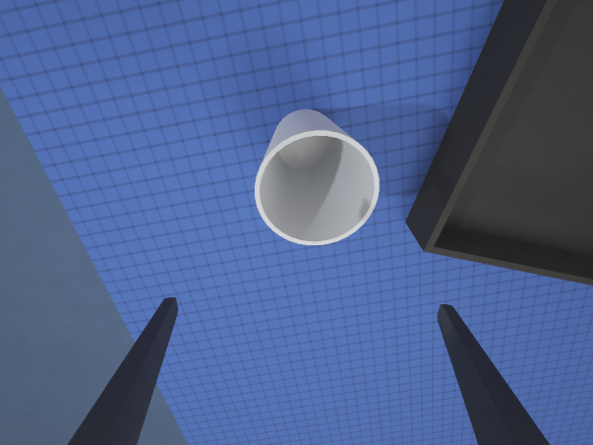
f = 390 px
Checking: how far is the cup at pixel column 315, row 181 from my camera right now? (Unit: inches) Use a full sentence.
From the viewpoint of this photo, the cup at pixel column 315, row 181 is 12.8 inches away.
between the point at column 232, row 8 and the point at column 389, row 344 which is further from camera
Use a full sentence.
When the point at column 232, row 8 and the point at column 389, row 344 are compared by camera distance, the farther is the point at column 389, row 344.
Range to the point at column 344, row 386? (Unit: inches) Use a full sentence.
The camera is separated from the point at column 344, row 386 by 19.3 inches.
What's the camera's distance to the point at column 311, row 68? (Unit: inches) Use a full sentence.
The camera's distance to the point at column 311, row 68 comes out to 12.1 inches.
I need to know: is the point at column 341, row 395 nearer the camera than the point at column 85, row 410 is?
yep
